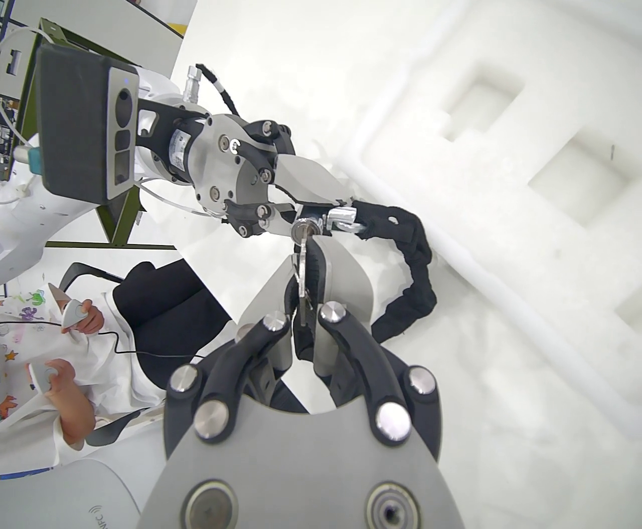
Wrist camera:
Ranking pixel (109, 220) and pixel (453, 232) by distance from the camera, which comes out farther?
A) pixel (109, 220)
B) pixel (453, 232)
A) pixel (109, 220)

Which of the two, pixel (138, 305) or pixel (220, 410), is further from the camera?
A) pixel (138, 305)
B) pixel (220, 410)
A) pixel (138, 305)

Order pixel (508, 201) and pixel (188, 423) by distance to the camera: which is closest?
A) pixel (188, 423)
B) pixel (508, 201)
A) pixel (188, 423)

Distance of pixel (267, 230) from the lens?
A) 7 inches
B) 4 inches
A) 7 inches

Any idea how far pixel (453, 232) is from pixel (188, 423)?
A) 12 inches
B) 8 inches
B) 8 inches

